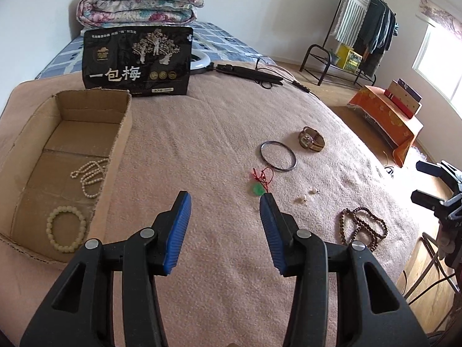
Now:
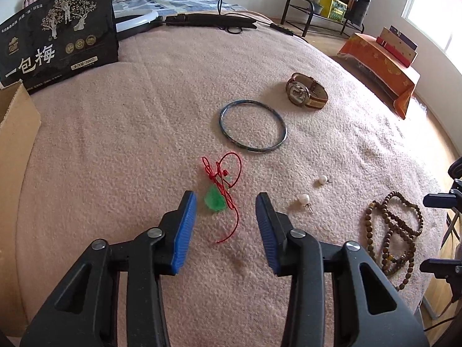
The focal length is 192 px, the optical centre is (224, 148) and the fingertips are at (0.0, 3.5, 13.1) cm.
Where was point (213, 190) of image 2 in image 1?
[257, 184]
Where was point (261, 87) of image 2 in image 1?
[283, 134]
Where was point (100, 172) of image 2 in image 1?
[192, 166]
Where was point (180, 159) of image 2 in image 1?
[240, 167]
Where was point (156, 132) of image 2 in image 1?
[225, 151]
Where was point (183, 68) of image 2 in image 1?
[235, 113]
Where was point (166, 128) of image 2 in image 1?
[230, 149]
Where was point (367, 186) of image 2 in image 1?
[343, 200]
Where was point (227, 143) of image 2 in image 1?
[264, 163]
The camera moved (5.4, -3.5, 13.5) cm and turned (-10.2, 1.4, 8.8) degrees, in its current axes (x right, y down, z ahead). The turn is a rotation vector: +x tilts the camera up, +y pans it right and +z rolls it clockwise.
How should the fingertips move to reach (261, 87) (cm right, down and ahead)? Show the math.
Same point in image 1: (283, 134)
Lens distortion: too large to triangulate
Estimated depth ~ 23.8 cm
Right of the camera ~ 4.8 cm
Down from the camera ~ -7.9 cm
Offset = (right, down, depth) - fingertips = (4.8, -7.9, 23.8) - (0.0, 3.5, 13.1) = (4.8, -11.4, 10.7) cm
Is that point where the fingertips would close? no
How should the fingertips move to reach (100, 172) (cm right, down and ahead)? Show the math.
Same point in image 1: (192, 166)
Lens distortion: too large to triangulate
Estimated depth ~ 13.8 cm
Right of the camera ~ -10.6 cm
Down from the camera ~ 2.0 cm
Offset = (right, down, depth) - fingertips = (-10.6, 2.0, 13.8) - (0.0, 3.5, 13.1) = (-10.6, -1.5, 0.7) cm
Is that point where the fingertips would close? no
